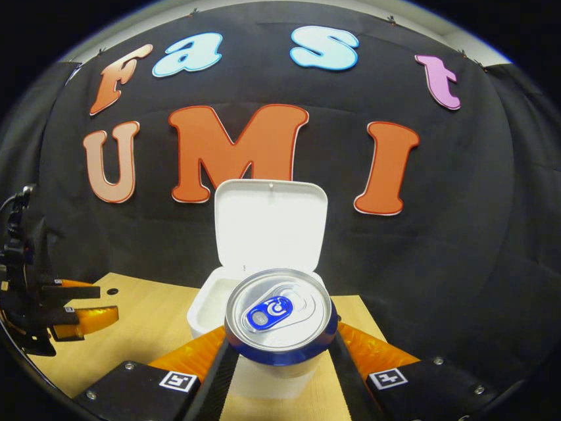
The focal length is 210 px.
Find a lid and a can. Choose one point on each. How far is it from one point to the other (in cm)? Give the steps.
Lid: pixel (270, 211), depth ≈ 34.0 cm
Can: pixel (279, 308), depth ≈ 10.3 cm
Difference in the image plane ≈ 8.7 cm
Depth difference = 34.0 − 10.3 = 23.7 cm
Distance = √(difference in the image plane² + depth difference²) = √(8.7² + 23.7²) = 25.2 cm
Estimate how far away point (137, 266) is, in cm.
66.4
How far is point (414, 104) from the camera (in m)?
0.355
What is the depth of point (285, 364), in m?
0.087
